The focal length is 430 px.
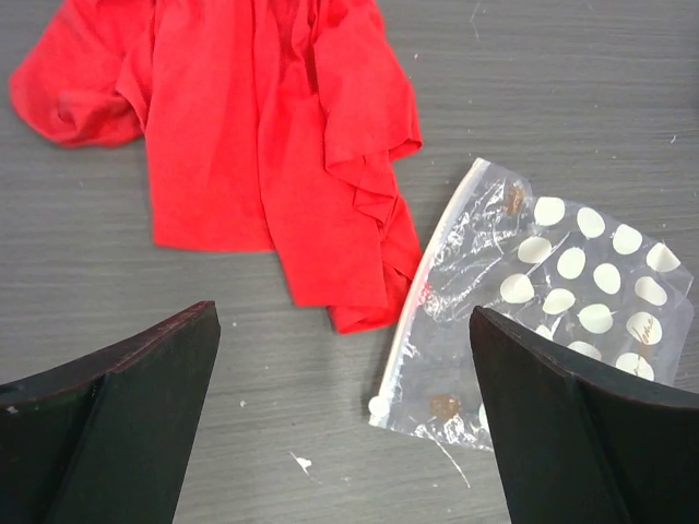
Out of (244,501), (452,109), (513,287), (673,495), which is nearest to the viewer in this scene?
(673,495)

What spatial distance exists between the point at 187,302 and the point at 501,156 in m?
0.342

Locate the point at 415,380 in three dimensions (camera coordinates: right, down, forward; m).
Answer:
(0.058, 0.103, 0.376)

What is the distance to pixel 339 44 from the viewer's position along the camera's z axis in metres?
0.396

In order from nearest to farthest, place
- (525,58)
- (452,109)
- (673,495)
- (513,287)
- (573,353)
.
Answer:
(673,495), (573,353), (513,287), (452,109), (525,58)

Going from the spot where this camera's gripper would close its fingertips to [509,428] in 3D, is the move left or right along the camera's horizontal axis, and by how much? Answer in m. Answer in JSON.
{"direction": "right", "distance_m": 0.045}

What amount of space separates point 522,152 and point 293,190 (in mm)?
252

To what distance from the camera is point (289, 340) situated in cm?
36.8

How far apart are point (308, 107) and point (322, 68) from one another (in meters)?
0.038

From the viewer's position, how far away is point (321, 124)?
38.5 cm

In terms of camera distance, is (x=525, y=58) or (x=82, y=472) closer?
(x=82, y=472)

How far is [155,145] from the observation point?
35.4cm

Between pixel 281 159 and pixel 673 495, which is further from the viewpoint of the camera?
pixel 281 159

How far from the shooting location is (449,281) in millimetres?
395

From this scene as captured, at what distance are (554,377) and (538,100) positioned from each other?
0.467 metres

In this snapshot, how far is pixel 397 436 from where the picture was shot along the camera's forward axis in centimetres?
36.5

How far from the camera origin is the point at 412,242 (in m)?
0.401

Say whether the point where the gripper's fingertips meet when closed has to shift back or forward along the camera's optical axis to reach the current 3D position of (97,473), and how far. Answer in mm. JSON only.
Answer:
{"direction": "back", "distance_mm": 72}

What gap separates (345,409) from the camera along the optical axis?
363mm

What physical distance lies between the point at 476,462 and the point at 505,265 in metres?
0.175

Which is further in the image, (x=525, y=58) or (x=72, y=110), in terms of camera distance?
(x=525, y=58)

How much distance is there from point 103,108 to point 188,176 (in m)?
0.091

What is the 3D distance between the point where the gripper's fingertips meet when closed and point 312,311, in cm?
23.1

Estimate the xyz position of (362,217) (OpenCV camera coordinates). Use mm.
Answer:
(11, -41, 386)

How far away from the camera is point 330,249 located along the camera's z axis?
0.375m

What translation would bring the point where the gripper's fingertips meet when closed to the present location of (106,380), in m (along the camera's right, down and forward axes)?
(-0.045, 0.006, -0.067)

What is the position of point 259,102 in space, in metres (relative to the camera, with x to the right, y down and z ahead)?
(-0.082, -0.147, 0.387)
